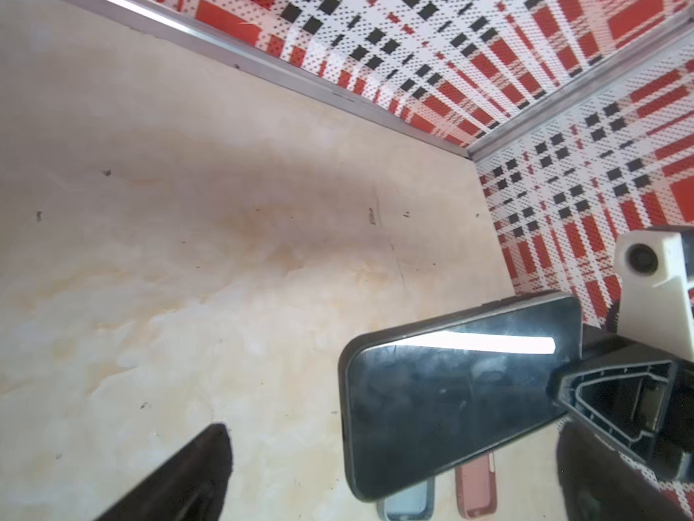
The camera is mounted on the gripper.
- Would the gripper still be short of the phone at (444, 380) after advancing 4.2 cm in the direction it points? Format: JSON
- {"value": true}
- For the next grasp on the phone at (444, 380), shift left or shift right? Format: JSON
- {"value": "right"}
